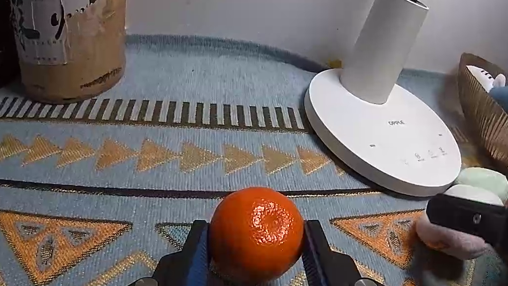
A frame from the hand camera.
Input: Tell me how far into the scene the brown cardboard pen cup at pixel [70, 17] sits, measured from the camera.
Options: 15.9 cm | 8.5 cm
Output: 15.9 cm
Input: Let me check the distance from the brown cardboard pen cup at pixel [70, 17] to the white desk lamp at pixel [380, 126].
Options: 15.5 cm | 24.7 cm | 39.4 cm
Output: 24.7 cm
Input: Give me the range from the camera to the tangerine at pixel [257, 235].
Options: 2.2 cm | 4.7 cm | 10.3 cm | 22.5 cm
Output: 10.3 cm
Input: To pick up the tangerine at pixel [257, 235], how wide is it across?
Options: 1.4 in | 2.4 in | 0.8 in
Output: 1.4 in
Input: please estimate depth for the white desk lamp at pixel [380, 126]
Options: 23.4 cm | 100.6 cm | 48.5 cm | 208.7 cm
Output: 23.4 cm
